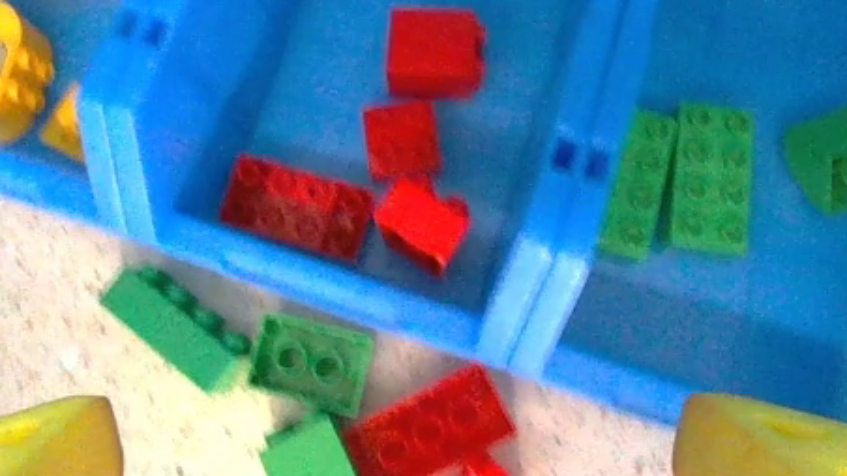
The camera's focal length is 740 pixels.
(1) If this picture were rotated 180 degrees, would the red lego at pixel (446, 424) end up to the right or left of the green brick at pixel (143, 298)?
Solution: Left.
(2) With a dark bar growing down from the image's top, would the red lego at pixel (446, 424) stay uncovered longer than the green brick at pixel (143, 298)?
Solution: Yes.
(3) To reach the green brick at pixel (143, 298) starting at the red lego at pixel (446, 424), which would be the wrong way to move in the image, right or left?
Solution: Right.
